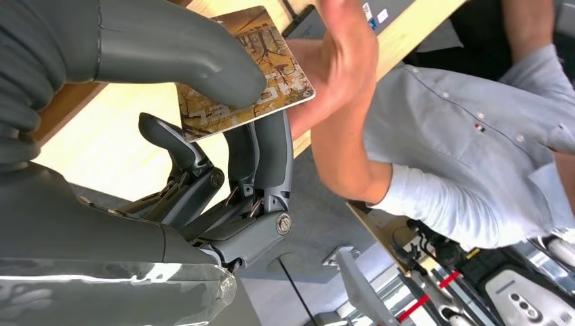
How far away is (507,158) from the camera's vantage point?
45.7 cm

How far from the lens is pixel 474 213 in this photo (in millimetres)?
440
